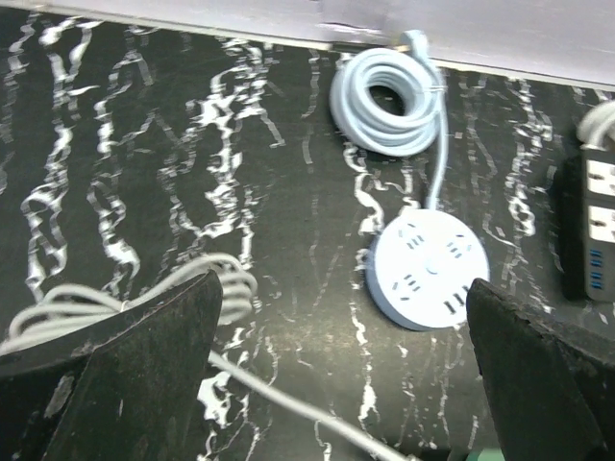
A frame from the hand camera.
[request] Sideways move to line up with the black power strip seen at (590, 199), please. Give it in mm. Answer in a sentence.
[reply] The side offset from the fingertips to the black power strip seen at (590, 199) works out to 248 mm right.
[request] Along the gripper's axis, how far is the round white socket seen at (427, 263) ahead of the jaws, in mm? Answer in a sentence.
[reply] The gripper's remaining advance to be level with the round white socket seen at (427, 263) is 134 mm.
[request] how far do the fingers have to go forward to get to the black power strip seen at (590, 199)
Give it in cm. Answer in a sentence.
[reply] Along the gripper's pointing direction, the black power strip seen at (590, 199) lies ahead of the fingertips by 21 cm.
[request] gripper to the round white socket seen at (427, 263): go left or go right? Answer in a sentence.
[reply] Relative to the gripper, the round white socket seen at (427, 263) is on the right.
